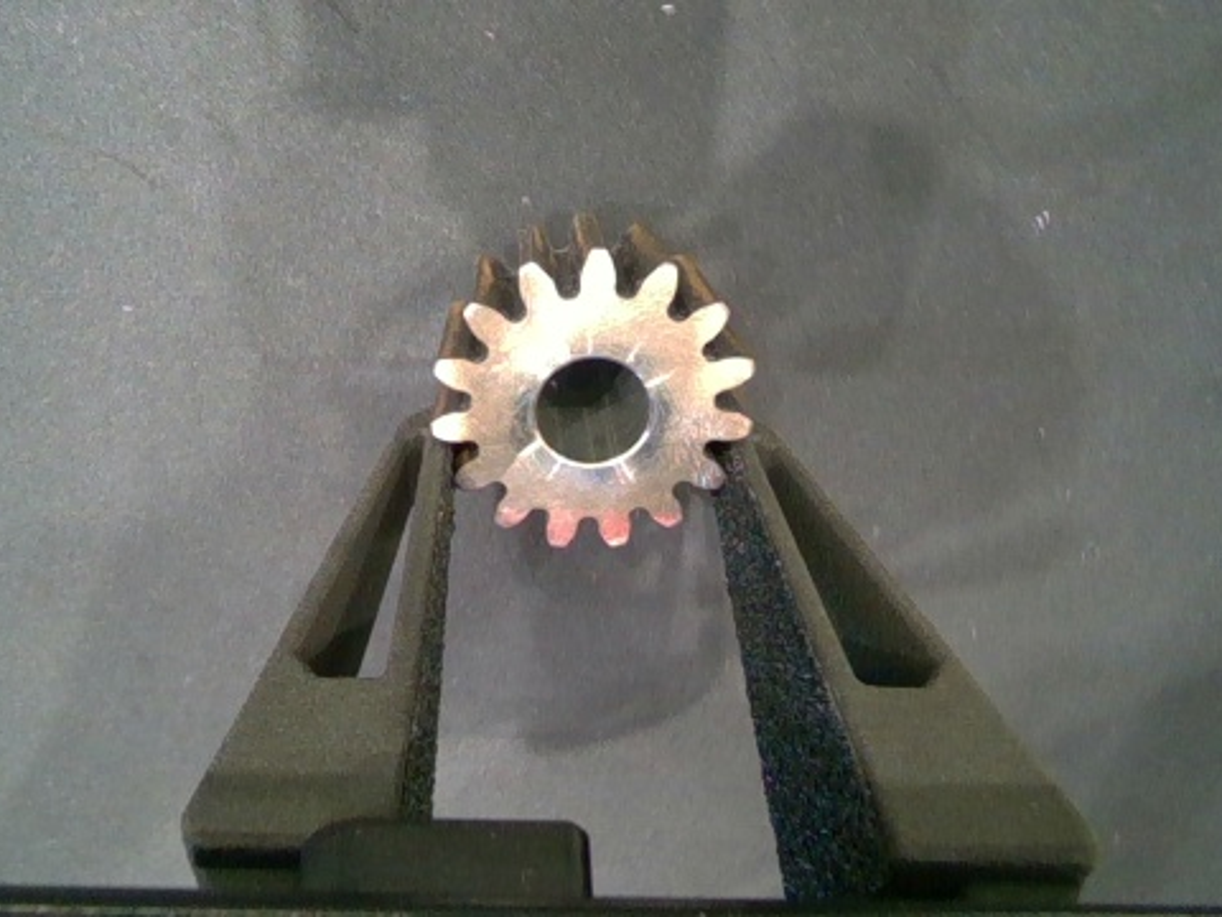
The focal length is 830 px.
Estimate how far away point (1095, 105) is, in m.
0.12
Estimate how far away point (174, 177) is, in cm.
12.5
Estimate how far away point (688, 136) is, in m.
0.12
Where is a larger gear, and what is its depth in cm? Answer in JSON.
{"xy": [599, 327], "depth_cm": 10.9}
